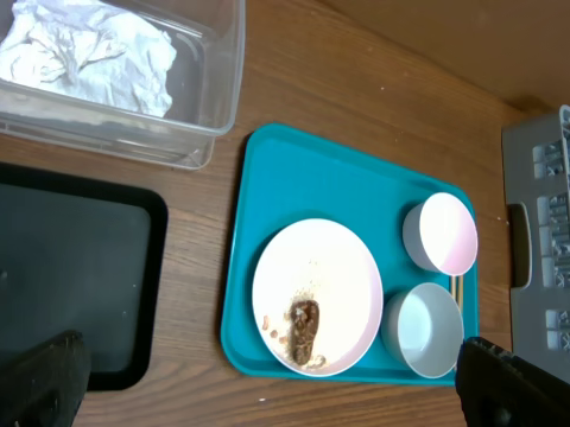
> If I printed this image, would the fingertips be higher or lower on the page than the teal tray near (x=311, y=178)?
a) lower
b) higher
a
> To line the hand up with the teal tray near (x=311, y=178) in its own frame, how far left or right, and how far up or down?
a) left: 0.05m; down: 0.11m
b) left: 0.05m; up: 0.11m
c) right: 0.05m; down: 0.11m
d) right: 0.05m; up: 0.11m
c
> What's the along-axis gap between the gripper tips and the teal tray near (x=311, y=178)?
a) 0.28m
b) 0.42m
b
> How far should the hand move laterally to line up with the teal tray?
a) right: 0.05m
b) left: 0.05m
a
